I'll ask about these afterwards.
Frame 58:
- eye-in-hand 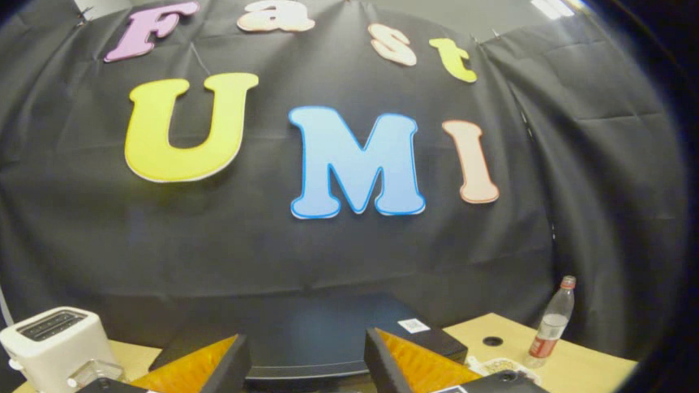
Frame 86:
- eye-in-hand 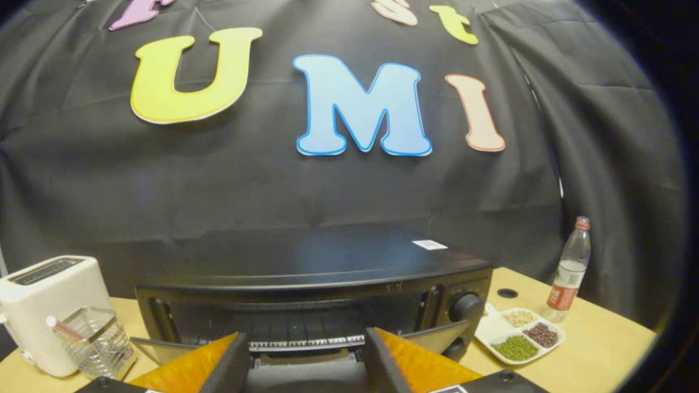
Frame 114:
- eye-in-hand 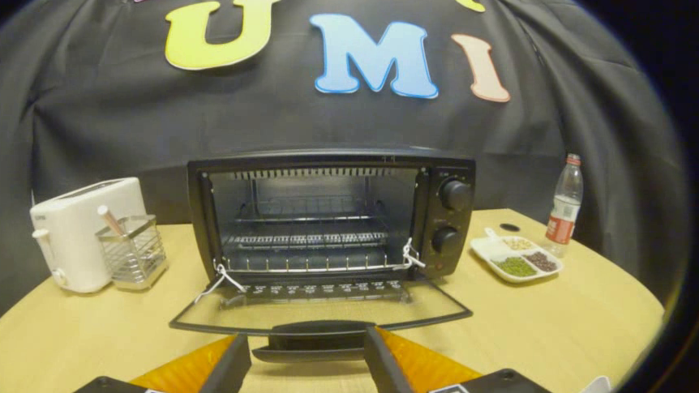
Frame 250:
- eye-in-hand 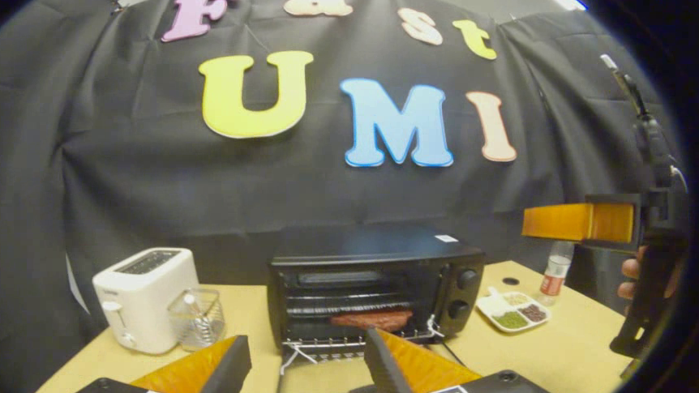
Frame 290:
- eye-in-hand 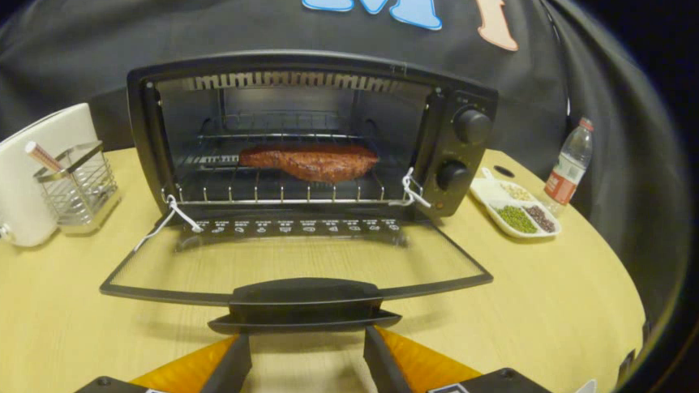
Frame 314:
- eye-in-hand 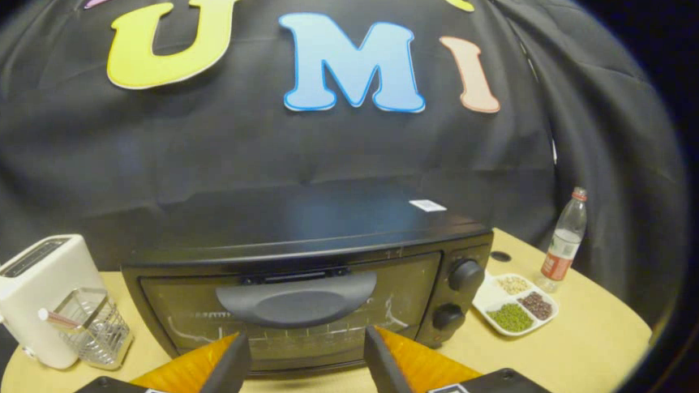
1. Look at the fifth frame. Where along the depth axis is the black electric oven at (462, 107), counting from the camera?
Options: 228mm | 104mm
228mm
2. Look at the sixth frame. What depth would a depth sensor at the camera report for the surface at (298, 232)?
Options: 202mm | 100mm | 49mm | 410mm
202mm
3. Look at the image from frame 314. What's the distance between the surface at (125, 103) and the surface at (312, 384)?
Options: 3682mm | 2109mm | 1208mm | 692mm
692mm
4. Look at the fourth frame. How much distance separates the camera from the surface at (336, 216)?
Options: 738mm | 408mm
738mm
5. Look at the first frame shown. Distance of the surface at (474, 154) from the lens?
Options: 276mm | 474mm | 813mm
813mm
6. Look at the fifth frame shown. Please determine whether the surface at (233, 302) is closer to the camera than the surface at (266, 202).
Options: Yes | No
Yes
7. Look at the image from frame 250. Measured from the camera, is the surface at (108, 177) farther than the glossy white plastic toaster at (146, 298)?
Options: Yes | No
Yes
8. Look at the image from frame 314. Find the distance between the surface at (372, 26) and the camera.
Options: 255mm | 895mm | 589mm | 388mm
589mm
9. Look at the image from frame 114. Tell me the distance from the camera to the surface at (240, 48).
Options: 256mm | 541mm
541mm
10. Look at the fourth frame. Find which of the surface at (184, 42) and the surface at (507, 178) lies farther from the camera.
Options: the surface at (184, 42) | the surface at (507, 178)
the surface at (507, 178)
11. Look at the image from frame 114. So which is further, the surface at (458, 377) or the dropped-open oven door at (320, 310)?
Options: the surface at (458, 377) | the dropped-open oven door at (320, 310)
the dropped-open oven door at (320, 310)
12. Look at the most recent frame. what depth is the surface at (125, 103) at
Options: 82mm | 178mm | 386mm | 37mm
386mm
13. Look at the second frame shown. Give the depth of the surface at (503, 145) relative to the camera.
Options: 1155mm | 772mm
772mm
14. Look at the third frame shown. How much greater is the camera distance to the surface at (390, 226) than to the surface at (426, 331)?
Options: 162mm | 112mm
162mm
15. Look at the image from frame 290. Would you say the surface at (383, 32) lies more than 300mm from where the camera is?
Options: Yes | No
Yes
